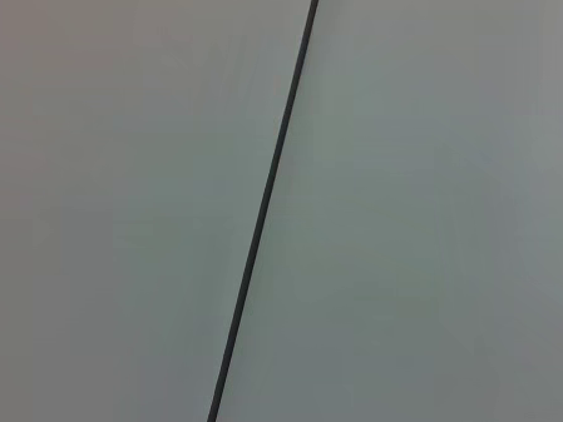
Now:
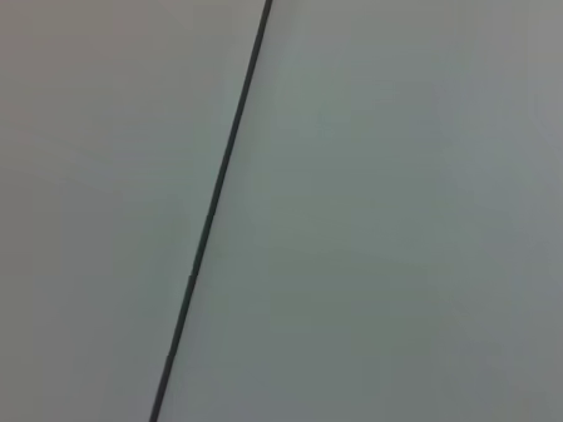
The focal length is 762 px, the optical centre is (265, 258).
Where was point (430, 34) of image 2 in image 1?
[476, 23]
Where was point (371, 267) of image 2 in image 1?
[415, 272]
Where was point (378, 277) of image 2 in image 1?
[422, 283]
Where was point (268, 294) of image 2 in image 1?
[304, 302]
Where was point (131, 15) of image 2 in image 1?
[157, 6]
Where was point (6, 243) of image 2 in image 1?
[26, 247]
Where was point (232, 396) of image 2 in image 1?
[266, 411]
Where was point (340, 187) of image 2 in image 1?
[380, 187]
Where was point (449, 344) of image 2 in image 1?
[501, 356]
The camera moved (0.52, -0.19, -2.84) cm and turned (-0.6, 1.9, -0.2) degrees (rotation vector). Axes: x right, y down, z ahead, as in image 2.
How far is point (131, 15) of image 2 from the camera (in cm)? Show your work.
In image 1: (157, 6)
Lens distortion: small
Without the rotation = (157, 6) rotated by (0.6, -1.9, 0.2) degrees = (132, -5)
Parallax in y = -5 - 15 = -20 px
Pixels from centre = -5 - 258 = -263 px
Depth = (focal length · move down - pixels from centre · move ahead) / parallax = (762 · (-0.19) - (-263) · (-2.84)) / (-20) = (-144.78 - 746.92) / (-20) = -891.7 / (-20) = 44.6 cm
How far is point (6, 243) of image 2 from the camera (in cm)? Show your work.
In image 1: (26, 247)
Lens distortion: small
Without the rotation = (26, 247) rotated by (0.6, -1.9, 0.2) degrees = (-2, 238)
Parallax in x = -2 - 6 = -8 px, too small to triangulate
Depth by eye ≈ 39.0 cm
